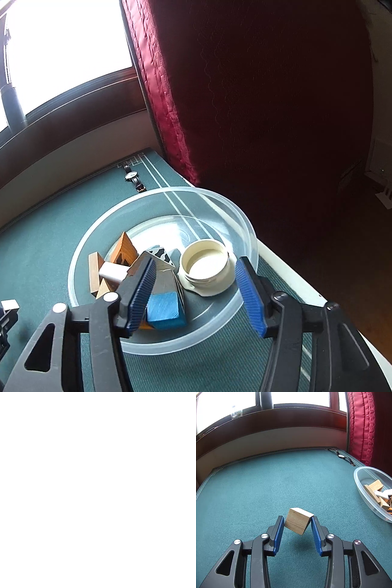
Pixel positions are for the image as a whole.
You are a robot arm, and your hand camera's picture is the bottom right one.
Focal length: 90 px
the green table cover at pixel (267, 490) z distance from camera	8.8 inches.
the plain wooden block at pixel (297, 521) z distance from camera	4.5 inches.
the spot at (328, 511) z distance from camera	6.6 inches.
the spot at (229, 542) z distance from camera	4.8 inches.
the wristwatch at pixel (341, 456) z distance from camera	14.4 inches.
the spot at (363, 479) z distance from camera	9.5 inches.
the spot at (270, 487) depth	9.2 inches.
